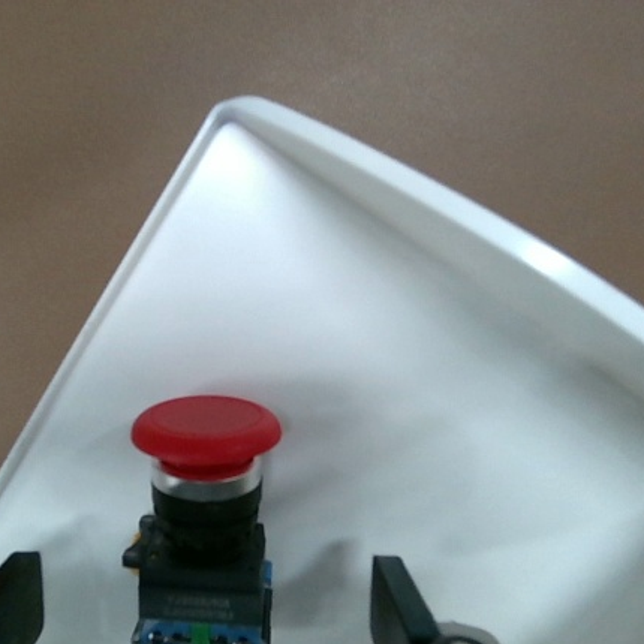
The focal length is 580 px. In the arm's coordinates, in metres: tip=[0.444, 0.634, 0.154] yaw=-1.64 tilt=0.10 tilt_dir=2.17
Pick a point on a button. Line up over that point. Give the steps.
Button: pixel (204, 524)
Going straight down, the gripper lands at: (212, 572)
Error right in the picture ~ 0.001 m
Error up in the picture ~ 0.020 m
Picture right, in the arm's axes = (cos(yaw), sin(yaw)) = (cos(-1.64), sin(-1.64)) = (-0.069, -0.998)
Picture up, in the arm's axes = (-sin(yaw), cos(yaw)) = (0.998, -0.069)
Move = error right * picture right + error up * picture up = 0.001 * (-0.069, -0.998) + 0.020 * (0.998, -0.069) = (0.020, -0.002) m
Goal = tip + move = (0.444, 0.634) + (0.020, -0.002) = (0.464, 0.632) m
Distance to move = sqrt(0.020**2 + (-0.002)**2) = 0.02010 m
Lined up before the move (within 0.02 m)? 0.02010 >= 0.02, so no
